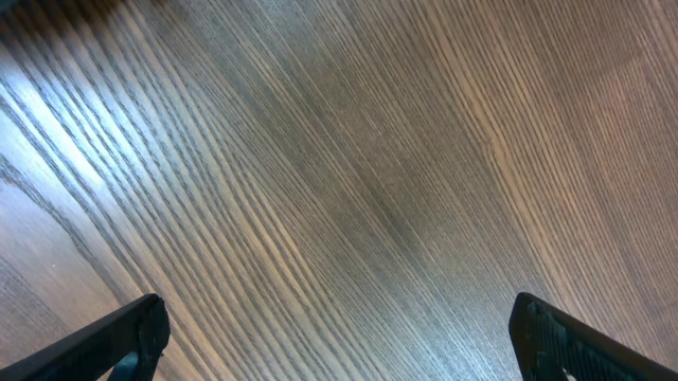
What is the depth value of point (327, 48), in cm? 18.2 centimetres.
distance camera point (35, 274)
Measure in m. 0.203 metres.
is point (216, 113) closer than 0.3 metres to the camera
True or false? True.
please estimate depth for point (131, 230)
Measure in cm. 19.9 centimetres.
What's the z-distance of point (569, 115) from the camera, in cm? 19.5 centimetres.
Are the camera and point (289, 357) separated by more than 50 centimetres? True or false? False.
